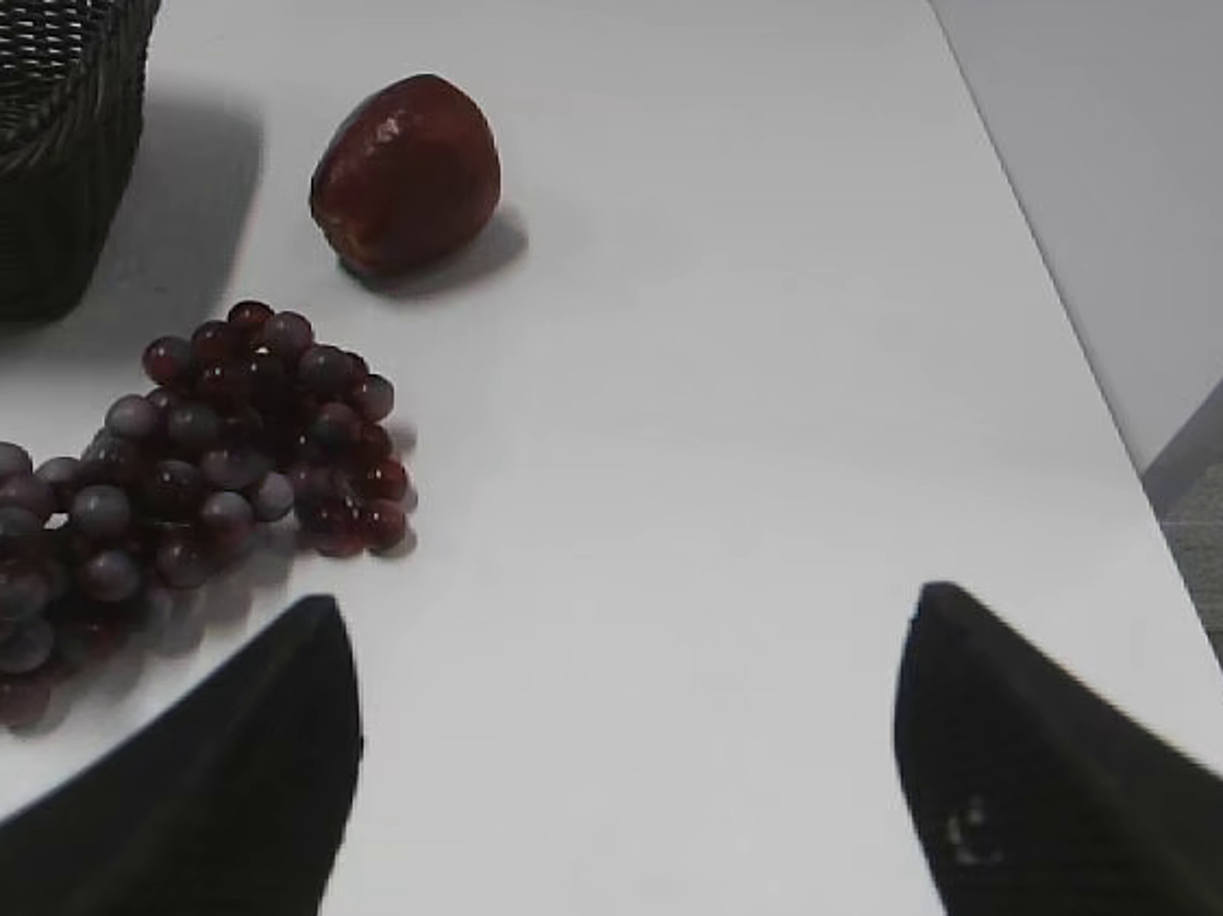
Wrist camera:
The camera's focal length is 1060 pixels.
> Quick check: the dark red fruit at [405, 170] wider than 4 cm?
Yes.
